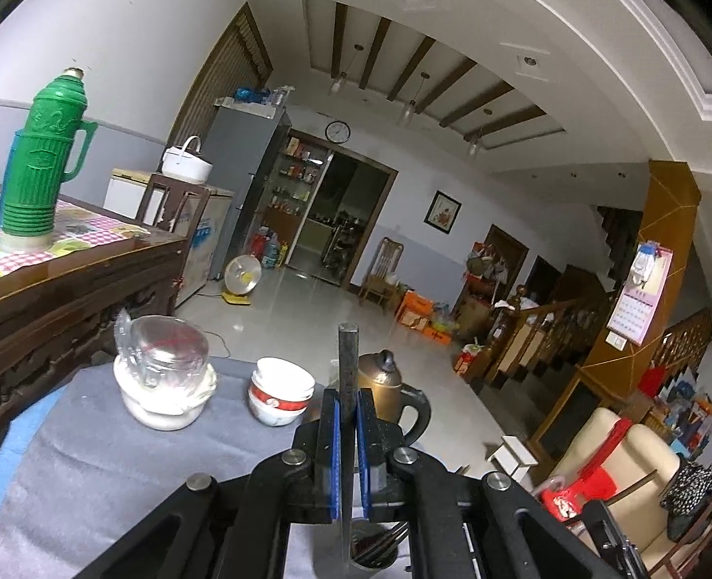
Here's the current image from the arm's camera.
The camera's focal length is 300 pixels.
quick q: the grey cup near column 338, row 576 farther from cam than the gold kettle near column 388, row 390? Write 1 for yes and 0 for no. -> 0
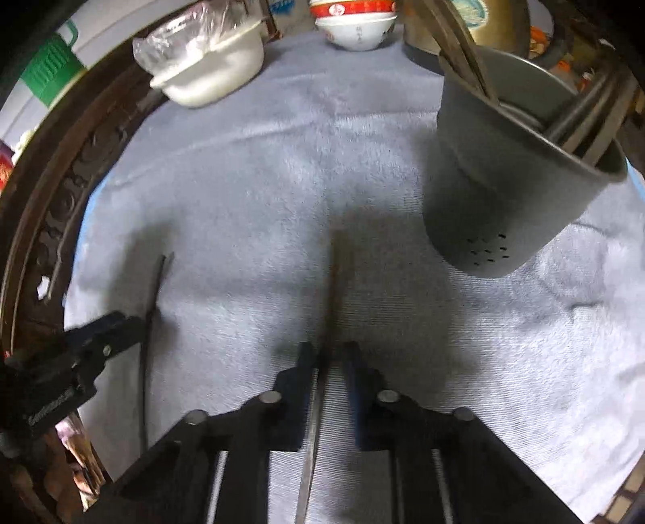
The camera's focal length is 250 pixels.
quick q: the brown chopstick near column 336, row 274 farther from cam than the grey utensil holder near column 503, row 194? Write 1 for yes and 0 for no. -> 1
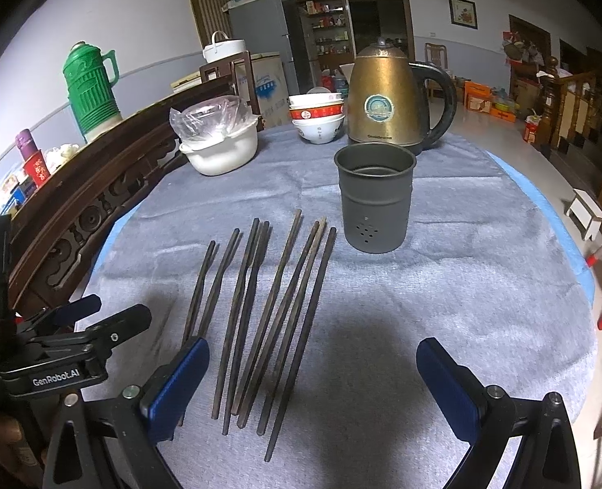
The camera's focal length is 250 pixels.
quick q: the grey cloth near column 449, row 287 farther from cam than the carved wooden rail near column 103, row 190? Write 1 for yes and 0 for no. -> 0
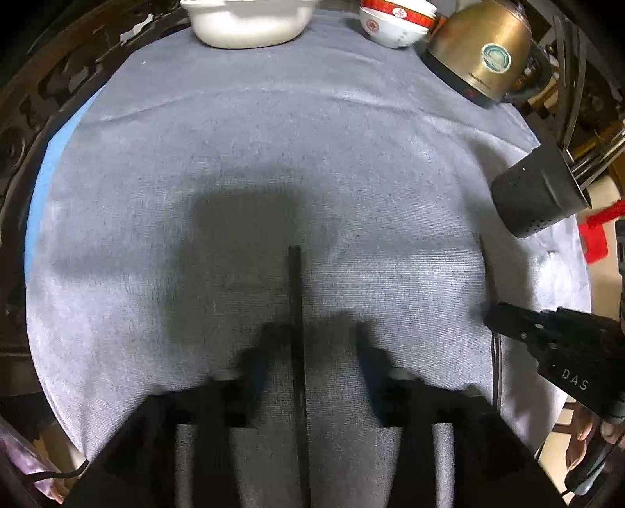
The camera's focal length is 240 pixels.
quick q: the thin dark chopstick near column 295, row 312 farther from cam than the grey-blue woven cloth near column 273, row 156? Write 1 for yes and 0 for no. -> 0
